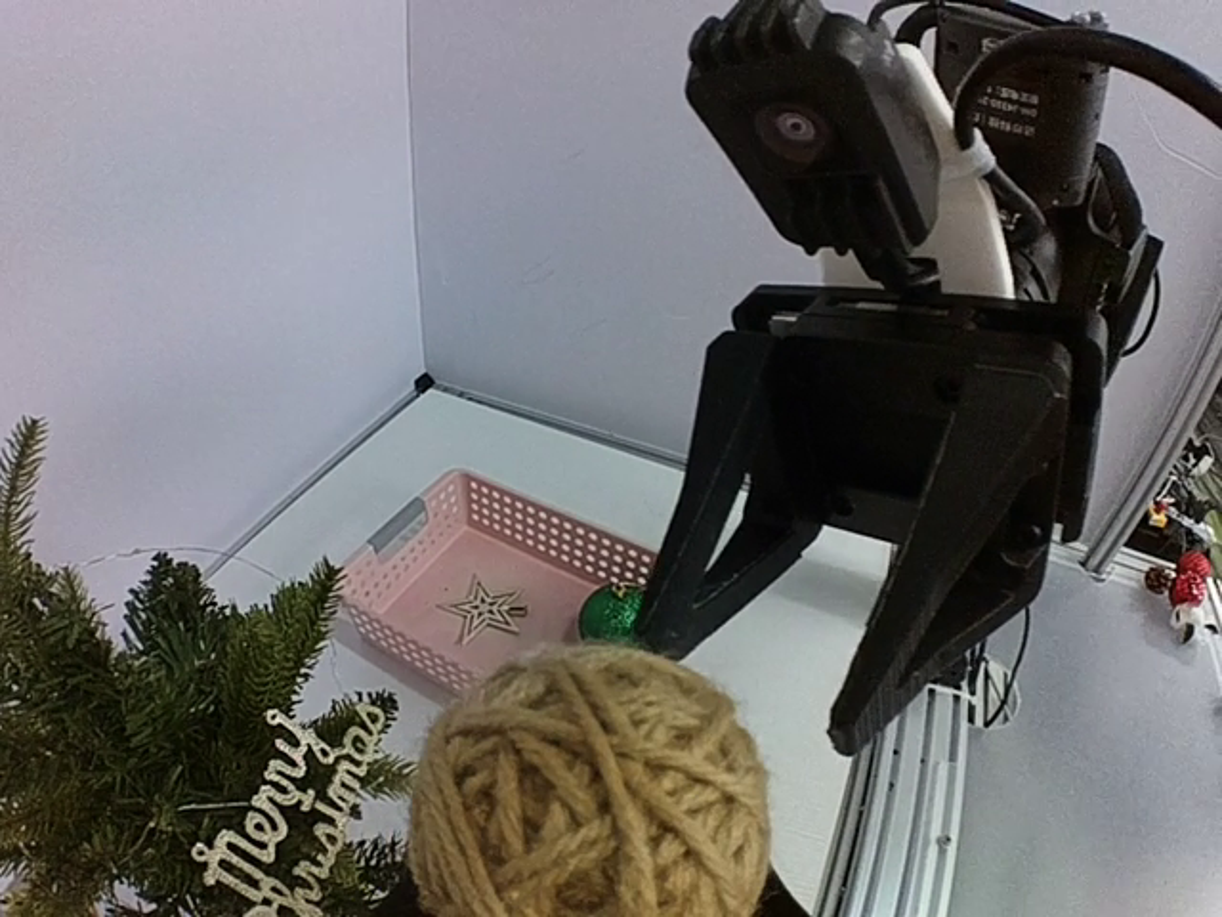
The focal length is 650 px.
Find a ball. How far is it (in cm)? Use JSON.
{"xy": [590, 784], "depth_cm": 5.1}
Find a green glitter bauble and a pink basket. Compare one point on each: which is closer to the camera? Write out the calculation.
Green glitter bauble: at (611, 612), depth ≈ 57.8 cm
Pink basket: at (411, 553), depth ≈ 66.5 cm
Compare the depths: 57.8 < 66.5
Closer to the camera: green glitter bauble
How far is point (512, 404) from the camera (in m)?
0.980
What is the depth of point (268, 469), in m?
0.746
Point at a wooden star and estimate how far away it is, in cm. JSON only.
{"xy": [484, 612], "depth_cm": 65.1}
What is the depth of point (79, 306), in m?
0.445
